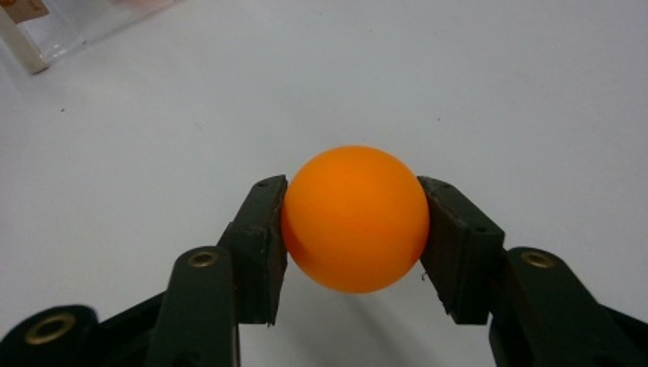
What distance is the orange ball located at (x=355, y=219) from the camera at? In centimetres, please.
6.6 centimetres
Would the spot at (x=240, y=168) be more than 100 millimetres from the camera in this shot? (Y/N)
Y
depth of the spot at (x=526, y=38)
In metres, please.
0.212 metres
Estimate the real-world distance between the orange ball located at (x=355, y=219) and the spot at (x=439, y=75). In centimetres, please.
16.3 centimetres
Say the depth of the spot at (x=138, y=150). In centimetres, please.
17.5 centimetres
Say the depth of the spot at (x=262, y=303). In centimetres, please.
6.4 centimetres
